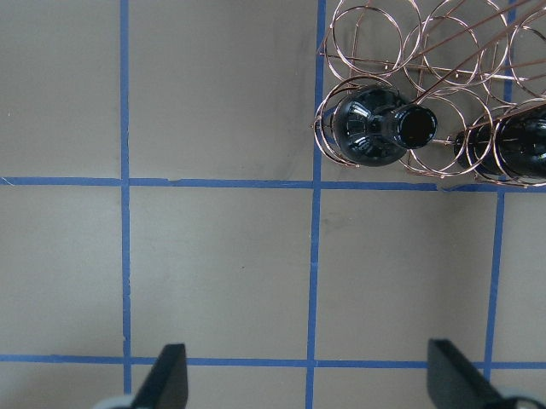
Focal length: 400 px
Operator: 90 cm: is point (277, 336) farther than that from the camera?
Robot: No
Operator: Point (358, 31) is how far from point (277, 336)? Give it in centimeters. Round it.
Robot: Roughly 40 cm in a straight line.
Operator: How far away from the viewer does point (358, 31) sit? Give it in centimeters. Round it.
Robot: The camera is 49 cm from point (358, 31).
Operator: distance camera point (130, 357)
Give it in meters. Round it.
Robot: Around 0.53 m.
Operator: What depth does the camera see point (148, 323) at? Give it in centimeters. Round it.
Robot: Somewhere near 52 cm.
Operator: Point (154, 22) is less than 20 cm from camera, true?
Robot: No
